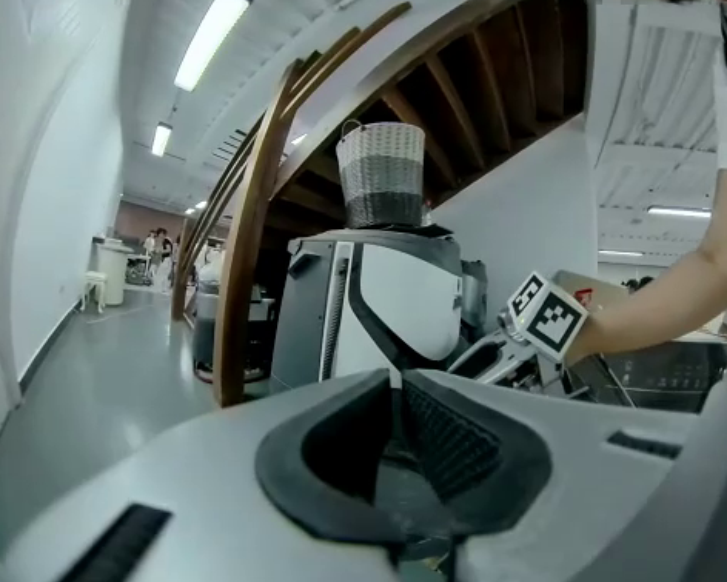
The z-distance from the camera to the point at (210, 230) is 2011 millimeters.
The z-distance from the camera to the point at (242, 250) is 1282 millimeters.
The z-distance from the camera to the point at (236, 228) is 1255 millimeters.
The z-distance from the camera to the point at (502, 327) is 279 millimeters.
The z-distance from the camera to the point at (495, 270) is 1692 millimeters.
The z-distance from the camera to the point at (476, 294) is 1335 millimeters.
